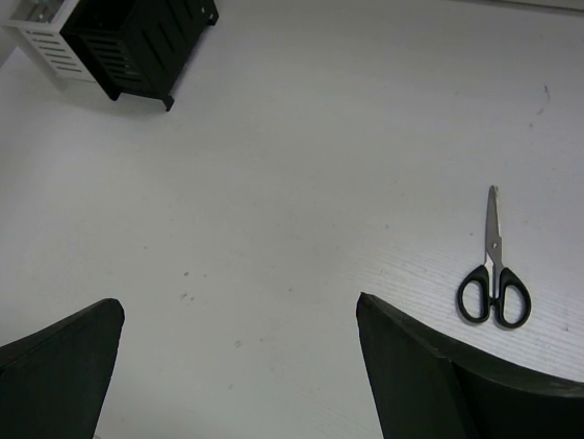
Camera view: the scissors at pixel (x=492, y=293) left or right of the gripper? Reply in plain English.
Right!

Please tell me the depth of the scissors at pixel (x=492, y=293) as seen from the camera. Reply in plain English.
40.6cm.

